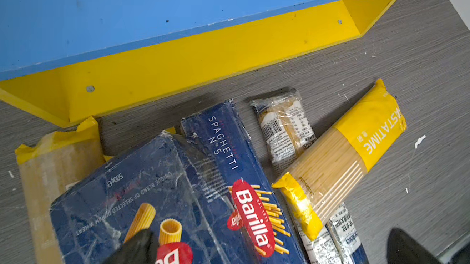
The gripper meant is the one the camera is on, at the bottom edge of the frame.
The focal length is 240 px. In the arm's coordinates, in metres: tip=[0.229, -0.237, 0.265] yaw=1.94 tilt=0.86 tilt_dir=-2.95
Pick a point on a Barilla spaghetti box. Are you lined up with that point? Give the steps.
Barilla spaghetti box: pixel (213, 127)
Spot straight below the gripper: (234, 225)
Gap right in the picture: about -0.026 m
Gap up in the picture: about 0.102 m
Picture right, in the arm's axes = (cos(yaw), sin(yaw)) = (cos(1.94), sin(1.94)) = (-0.361, 0.933)
Picture up, in the arm's axes = (-sin(yaw), cos(yaw)) = (-0.933, -0.361)
Move = gap right * picture right + gap up * picture up = -0.026 * (-0.361, 0.933) + 0.102 * (-0.933, -0.361) = (-0.086, -0.061) m
New position = tip + move = (0.229, -0.237) + (-0.086, -0.061) = (0.143, -0.298) m
Length of the move = sqrt((-0.086)^2 + (-0.061)^2) = 0.105 m
Lined up (within 0.02 m)? 0.105 >= 0.02, so no
